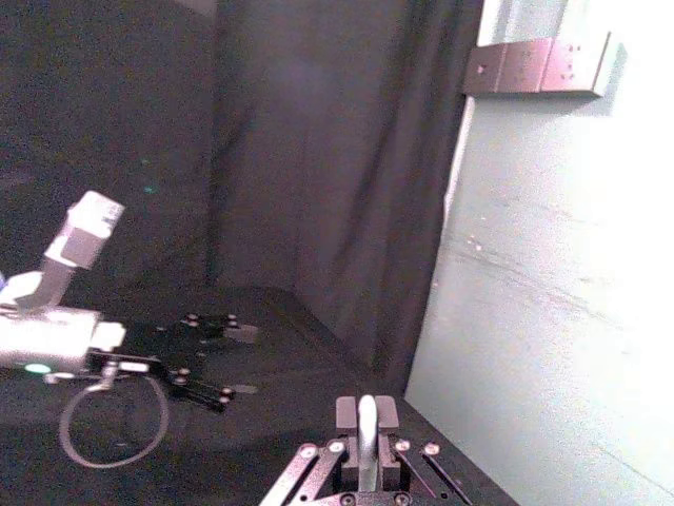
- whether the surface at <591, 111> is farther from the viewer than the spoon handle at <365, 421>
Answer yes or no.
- yes
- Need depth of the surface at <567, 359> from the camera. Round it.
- 68 cm
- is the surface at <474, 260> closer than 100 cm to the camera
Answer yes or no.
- yes
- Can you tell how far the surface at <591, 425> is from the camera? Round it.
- 65 cm
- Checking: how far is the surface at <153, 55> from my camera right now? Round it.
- 68 cm
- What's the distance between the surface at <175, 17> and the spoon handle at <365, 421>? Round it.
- 74 cm
